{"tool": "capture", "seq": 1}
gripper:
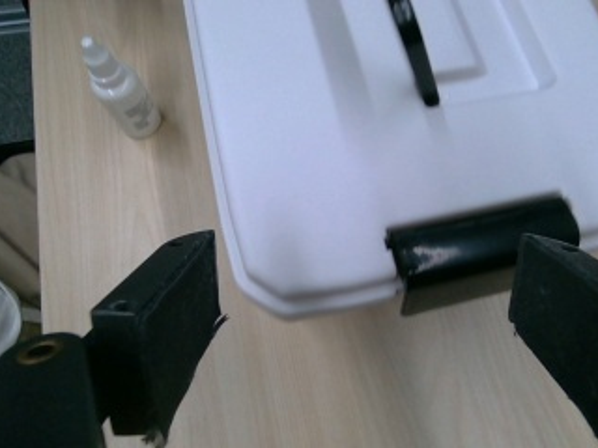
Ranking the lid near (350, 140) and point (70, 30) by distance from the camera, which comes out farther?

point (70, 30)

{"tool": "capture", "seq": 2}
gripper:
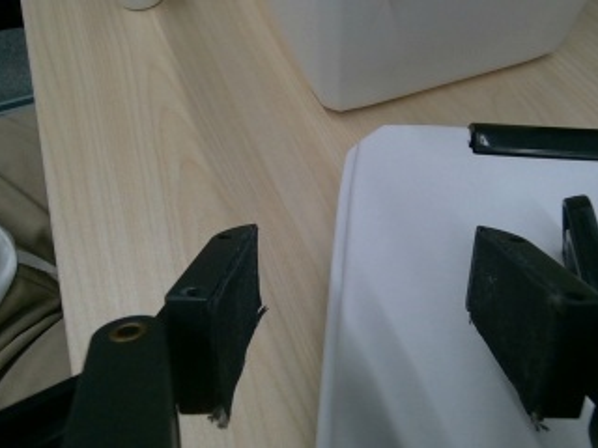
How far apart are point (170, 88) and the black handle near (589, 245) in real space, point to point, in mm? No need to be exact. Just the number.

232

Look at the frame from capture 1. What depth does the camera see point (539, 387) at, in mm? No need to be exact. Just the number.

258

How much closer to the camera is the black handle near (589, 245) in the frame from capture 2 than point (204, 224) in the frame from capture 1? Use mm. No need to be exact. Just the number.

209

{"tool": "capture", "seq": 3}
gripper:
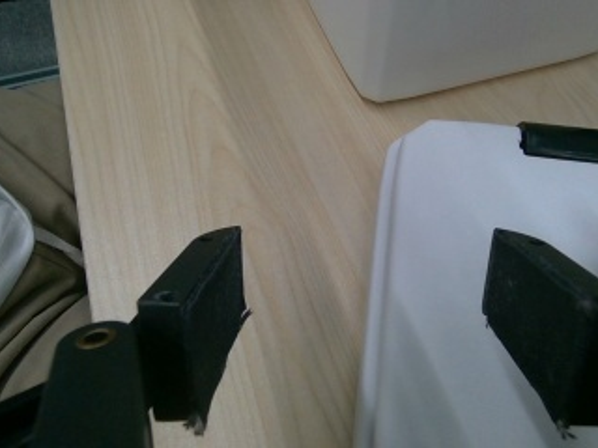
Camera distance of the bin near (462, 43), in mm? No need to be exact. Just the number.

185

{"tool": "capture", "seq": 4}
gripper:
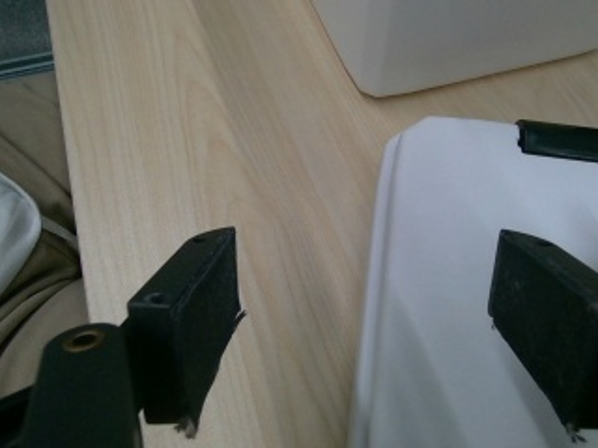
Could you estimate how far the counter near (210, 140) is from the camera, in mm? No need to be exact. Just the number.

208

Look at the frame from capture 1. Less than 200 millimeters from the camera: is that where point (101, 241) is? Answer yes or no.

no

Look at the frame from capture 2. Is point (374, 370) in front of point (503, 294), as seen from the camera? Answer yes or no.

no

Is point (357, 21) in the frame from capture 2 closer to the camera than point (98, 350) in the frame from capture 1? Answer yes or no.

no

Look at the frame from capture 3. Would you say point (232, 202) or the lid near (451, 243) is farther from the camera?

point (232, 202)

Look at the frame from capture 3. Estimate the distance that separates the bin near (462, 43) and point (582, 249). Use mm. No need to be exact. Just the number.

109

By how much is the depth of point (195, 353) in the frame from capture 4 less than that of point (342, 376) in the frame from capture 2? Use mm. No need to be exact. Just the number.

58

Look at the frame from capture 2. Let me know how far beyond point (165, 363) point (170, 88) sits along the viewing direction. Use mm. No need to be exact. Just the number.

187

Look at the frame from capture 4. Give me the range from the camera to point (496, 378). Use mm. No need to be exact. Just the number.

124

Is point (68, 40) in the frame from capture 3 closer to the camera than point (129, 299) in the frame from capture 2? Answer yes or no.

no

